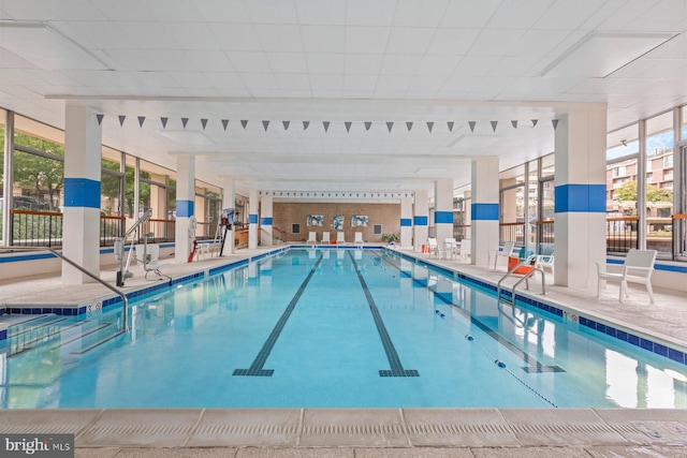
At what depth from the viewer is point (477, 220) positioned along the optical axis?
384 inches

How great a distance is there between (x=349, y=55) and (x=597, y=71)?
2.92 meters

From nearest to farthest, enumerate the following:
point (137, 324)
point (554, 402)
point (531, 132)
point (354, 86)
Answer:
point (554, 402) → point (137, 324) → point (354, 86) → point (531, 132)

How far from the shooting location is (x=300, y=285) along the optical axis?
7.09 metres

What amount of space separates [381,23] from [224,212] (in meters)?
9.59

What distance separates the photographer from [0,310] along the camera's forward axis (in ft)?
13.8

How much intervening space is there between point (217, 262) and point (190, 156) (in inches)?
111

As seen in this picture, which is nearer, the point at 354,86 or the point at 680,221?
the point at 354,86

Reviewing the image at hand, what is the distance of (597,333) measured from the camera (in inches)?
150

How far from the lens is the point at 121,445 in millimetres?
1605

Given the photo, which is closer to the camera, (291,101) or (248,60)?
(248,60)

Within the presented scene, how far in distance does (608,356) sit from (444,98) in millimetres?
3775

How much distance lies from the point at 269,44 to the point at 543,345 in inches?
157

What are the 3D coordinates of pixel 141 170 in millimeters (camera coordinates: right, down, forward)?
(-6308, -1841, 11797)

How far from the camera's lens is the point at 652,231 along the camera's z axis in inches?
258

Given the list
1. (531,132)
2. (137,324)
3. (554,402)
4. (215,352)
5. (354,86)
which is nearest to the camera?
(554,402)

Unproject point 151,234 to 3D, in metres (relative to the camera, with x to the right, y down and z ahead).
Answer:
(-6.25, 0.18, 12.35)

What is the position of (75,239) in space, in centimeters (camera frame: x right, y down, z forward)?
(-406, 16, 574)

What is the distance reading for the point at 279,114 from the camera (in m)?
6.02

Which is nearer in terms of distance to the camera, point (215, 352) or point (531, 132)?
point (215, 352)

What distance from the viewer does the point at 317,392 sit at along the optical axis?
2455 mm

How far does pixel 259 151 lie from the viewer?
933 centimetres

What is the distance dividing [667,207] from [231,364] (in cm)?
728
